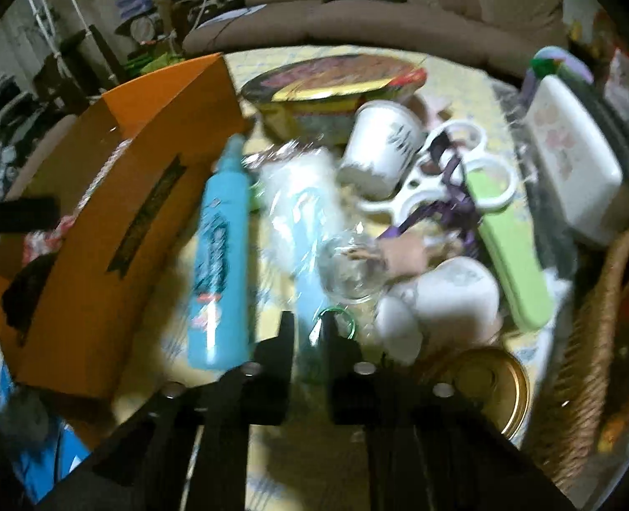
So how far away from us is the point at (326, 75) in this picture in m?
~0.180 m
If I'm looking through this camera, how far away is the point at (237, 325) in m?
~0.135 m
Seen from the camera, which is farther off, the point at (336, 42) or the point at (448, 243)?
the point at (336, 42)
